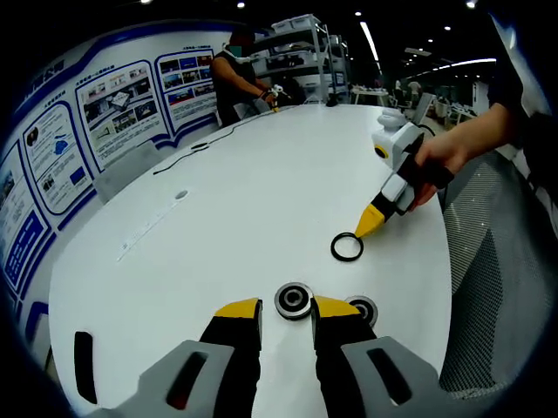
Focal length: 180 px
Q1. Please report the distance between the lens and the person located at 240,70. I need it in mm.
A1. around 1129 millimetres

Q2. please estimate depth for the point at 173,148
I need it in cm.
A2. around 192.8 centimetres

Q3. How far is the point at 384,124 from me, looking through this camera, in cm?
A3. around 21.9 centimetres

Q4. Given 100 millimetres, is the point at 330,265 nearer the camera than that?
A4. no

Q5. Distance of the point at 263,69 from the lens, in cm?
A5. around 203.4 centimetres

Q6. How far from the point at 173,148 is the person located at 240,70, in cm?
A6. around 134.2 centimetres

